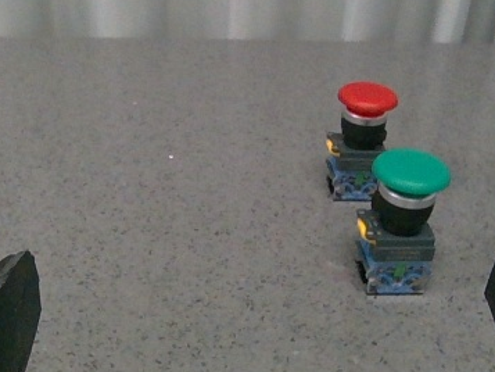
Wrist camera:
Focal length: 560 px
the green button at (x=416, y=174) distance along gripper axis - 155 millimeters
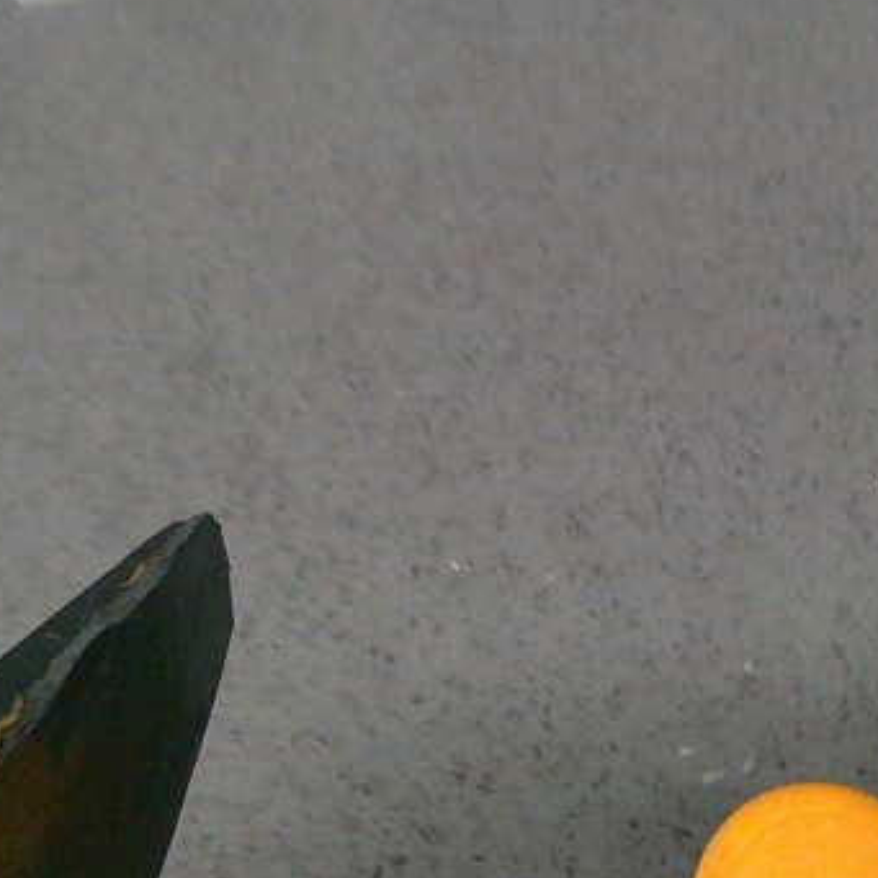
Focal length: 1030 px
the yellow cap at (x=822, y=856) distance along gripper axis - 10 millimeters
